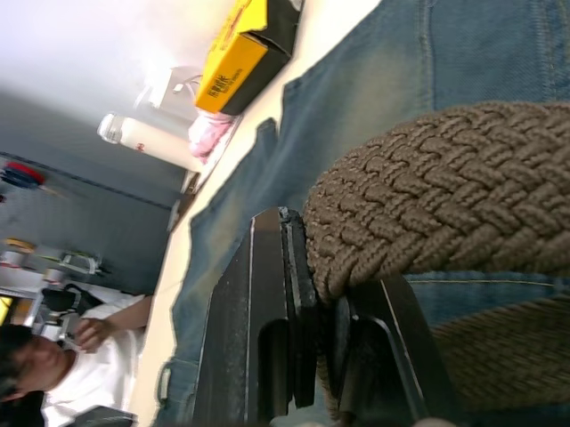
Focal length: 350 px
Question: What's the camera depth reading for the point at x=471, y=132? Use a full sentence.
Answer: In camera coordinates, the point at x=471, y=132 has a depth of 60 millimetres.

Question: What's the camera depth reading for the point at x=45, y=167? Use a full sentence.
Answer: In camera coordinates, the point at x=45, y=167 has a depth of 855 millimetres.

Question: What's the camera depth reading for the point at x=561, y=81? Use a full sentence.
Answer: In camera coordinates, the point at x=561, y=81 has a depth of 126 millimetres.

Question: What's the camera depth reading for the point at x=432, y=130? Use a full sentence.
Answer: In camera coordinates, the point at x=432, y=130 has a depth of 63 millimetres.

